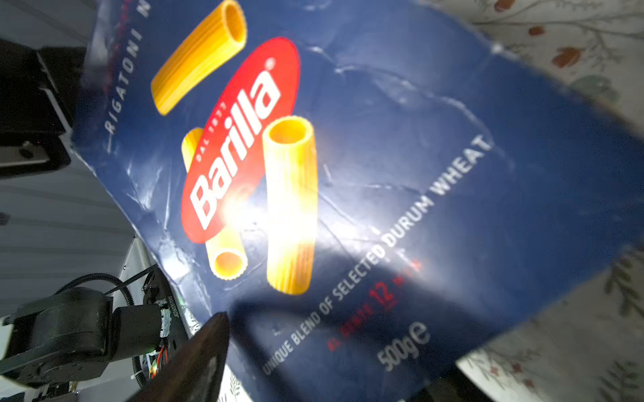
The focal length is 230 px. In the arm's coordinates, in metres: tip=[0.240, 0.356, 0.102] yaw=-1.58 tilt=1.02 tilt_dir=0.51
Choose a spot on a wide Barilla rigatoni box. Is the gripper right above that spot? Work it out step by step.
Wide Barilla rigatoni box: pixel (365, 189)
Spot straight below the gripper: (307, 324)
Gap right in the image ≈ 0.045 m
Gap up in the image ≈ 0.035 m
Image right, in the arm's axes = (cos(yaw), sin(yaw)) = (cos(-1.58), sin(-1.58)) = (-0.009, -1.000)
Image up, in the arm's axes = (-sin(yaw), cos(yaw)) = (1.000, -0.009)
Move = gap right × image right + gap up × image up = 0.045 × (-0.009, -1.000) + 0.035 × (1.000, -0.009) = (0.035, -0.045) m
Goal = tip + move = (0.240, 0.356) + (0.035, -0.045) = (0.275, 0.311) m
Length of the move = √(0.035² + (-0.045)²) = 0.057 m
Lined up (within 0.02 m)? 0.057 ≥ 0.02, so no
